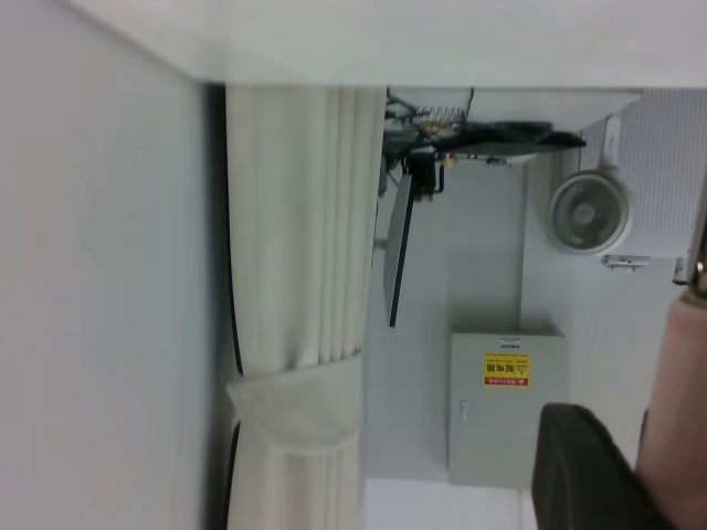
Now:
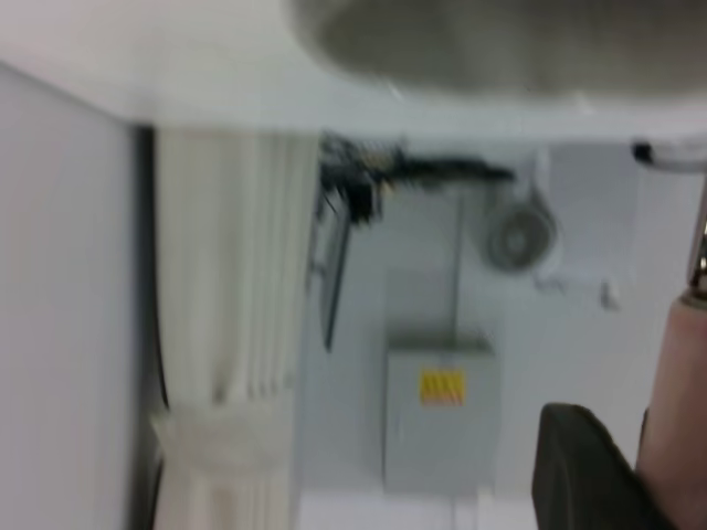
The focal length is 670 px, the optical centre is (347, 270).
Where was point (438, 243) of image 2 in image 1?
[501, 221]
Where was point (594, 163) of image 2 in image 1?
[669, 133]
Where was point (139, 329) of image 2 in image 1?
[211, 295]
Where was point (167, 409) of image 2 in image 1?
[241, 373]
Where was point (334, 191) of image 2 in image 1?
[395, 163]
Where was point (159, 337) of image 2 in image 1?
[231, 302]
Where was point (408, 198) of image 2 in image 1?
[469, 175]
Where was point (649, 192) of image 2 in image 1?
out of view
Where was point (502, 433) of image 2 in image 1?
hidden
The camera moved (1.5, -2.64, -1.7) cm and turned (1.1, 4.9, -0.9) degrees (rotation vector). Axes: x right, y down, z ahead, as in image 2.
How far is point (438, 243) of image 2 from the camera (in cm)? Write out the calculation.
In image 1: (501, 221)
Lens distortion: small
Without the rotation = (501, 221) rotated by (-1.1, -4.9, 0.9) degrees = (442, 237)
Shift in y = 237 - 243 = -6 px, too small to triangulate
Depth by eye ≈ 292.3 cm
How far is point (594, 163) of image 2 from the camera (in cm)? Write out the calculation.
In image 1: (669, 133)
Lens distortion: small
Without the rotation = (669, 133) rotated by (-1.1, -4.9, 0.9) degrees = (602, 155)
Shift in x = 602 - 594 = 8 px, too small to triangulate
Depth by eye ≈ 246.8 cm
